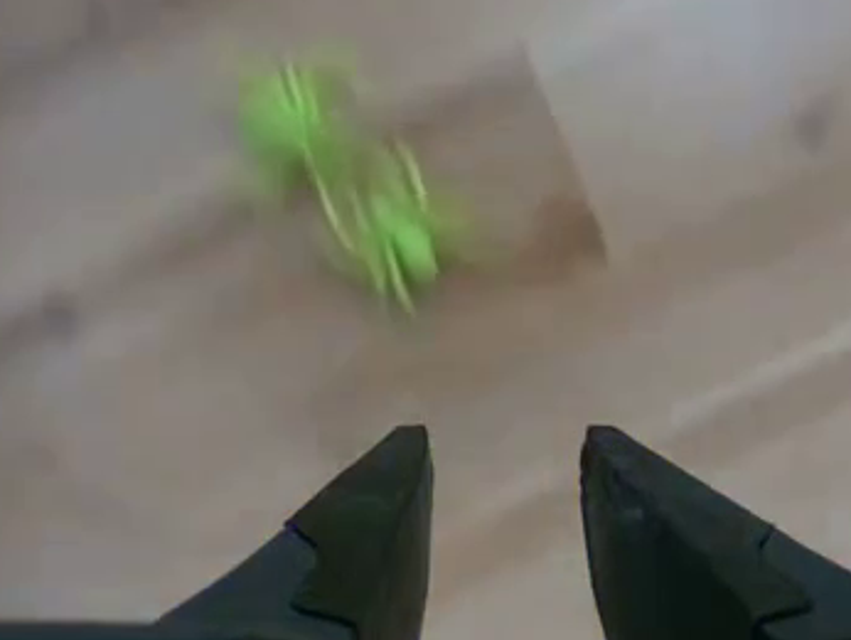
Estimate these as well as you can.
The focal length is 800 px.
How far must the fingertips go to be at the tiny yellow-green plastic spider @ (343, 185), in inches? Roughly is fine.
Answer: 3 inches
